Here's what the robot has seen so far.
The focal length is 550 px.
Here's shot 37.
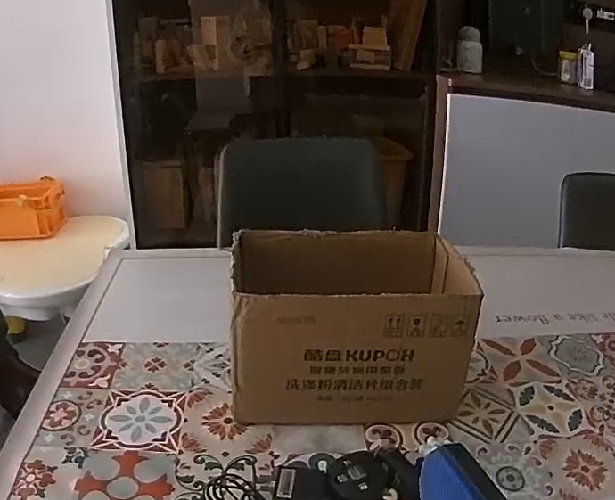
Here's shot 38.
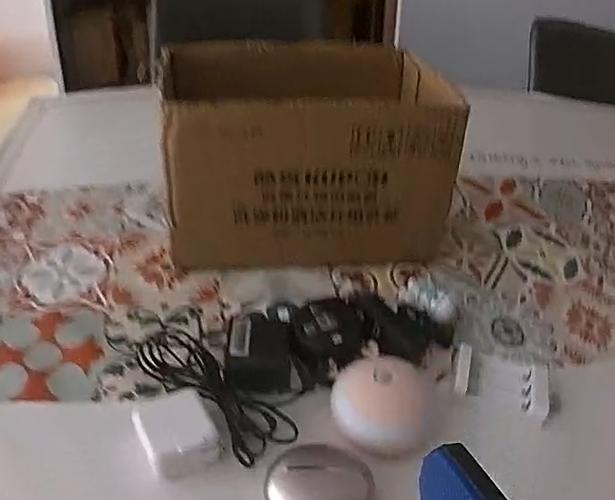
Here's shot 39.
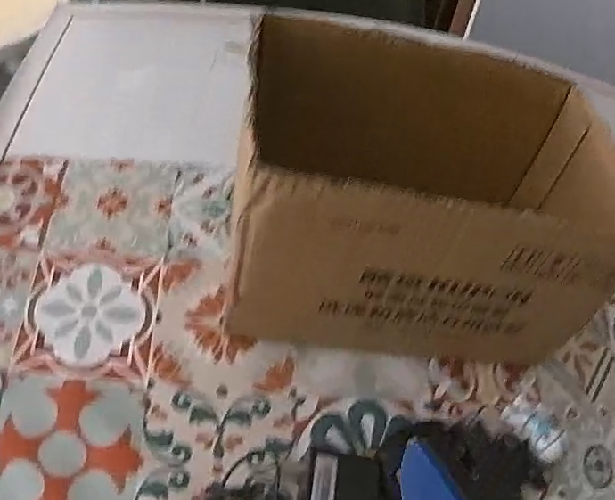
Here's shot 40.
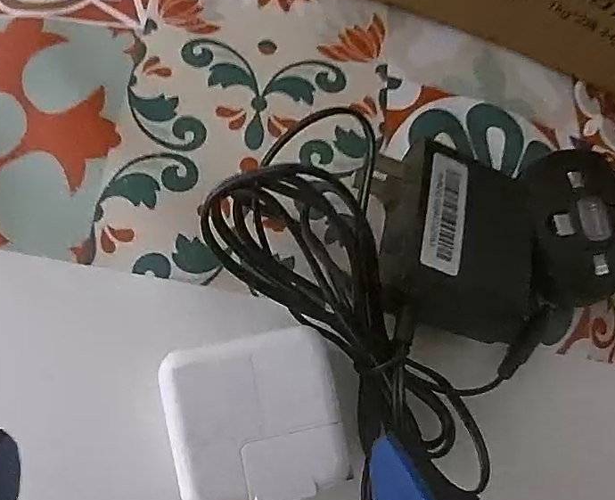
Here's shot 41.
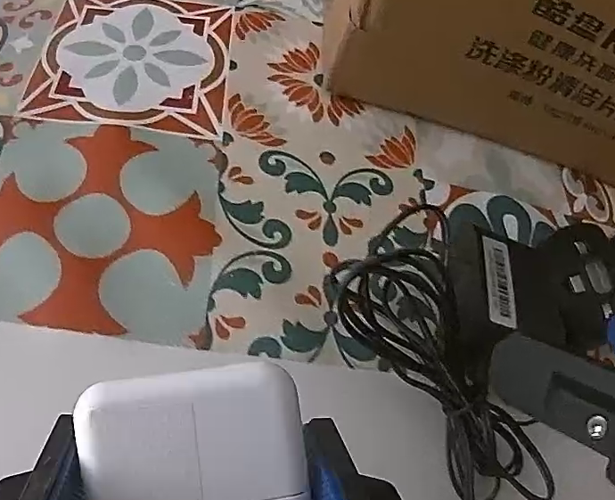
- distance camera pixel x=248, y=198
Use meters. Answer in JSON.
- {"result_m": 0.22}
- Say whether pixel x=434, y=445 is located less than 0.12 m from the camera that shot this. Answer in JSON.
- {"result": false}
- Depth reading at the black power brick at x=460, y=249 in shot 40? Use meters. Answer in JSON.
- {"result_m": 0.15}
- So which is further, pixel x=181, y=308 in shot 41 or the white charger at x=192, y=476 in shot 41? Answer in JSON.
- {"result": "pixel x=181, y=308 in shot 41"}
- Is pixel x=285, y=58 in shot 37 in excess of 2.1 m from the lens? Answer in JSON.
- {"result": false}
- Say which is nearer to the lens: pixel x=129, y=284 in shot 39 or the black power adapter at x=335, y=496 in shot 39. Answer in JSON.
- {"result": "black power adapter at x=335, y=496 in shot 39"}
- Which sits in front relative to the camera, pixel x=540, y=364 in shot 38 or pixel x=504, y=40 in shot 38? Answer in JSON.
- {"result": "pixel x=540, y=364 in shot 38"}
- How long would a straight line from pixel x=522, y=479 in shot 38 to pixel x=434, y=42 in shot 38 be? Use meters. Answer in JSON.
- {"result_m": 1.19}
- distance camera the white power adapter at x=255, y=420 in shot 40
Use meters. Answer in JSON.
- {"result_m": 0.13}
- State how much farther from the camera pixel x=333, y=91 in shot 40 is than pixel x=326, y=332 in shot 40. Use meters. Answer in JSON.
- {"result_m": 0.05}
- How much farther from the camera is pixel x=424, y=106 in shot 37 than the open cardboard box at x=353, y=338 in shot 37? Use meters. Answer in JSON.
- {"result_m": 1.01}
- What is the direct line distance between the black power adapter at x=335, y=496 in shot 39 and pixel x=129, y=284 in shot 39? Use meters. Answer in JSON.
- {"result_m": 0.20}
